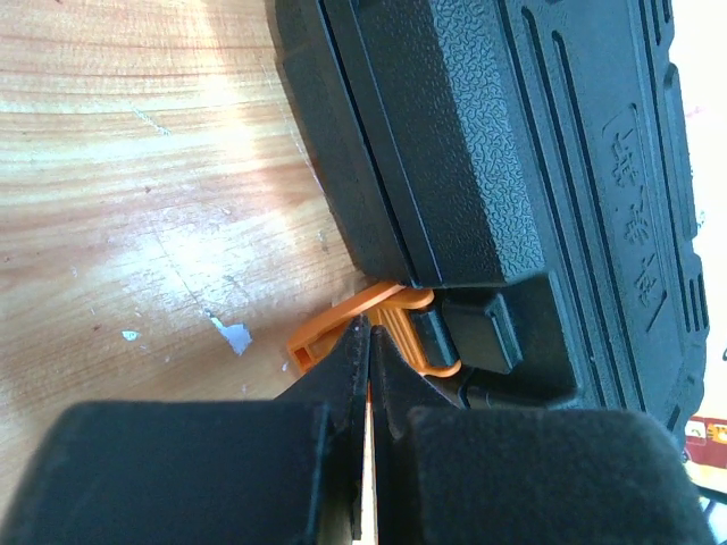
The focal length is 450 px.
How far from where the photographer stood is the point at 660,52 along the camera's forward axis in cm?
15.9

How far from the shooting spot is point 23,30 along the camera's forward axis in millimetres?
96

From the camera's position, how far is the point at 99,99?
106 millimetres

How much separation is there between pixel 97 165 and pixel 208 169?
2.7cm

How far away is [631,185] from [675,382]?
0.096 meters

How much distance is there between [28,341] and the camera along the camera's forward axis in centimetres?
10.0

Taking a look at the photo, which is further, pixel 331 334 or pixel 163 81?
pixel 331 334

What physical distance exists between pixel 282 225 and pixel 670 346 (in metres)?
0.164

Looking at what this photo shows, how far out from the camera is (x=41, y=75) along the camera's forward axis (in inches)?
3.87

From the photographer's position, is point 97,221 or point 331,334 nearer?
point 97,221

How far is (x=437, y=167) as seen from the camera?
0.367 feet

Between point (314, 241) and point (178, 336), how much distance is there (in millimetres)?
51

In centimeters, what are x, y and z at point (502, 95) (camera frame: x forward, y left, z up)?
(10.6, -3.2, 4.3)

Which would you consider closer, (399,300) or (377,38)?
(377,38)

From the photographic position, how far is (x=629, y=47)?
0.478 feet

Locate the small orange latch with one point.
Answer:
(383, 320)

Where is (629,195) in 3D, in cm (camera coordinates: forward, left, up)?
(15.0, -8.8, 2.7)

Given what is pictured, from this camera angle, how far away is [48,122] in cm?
10.0
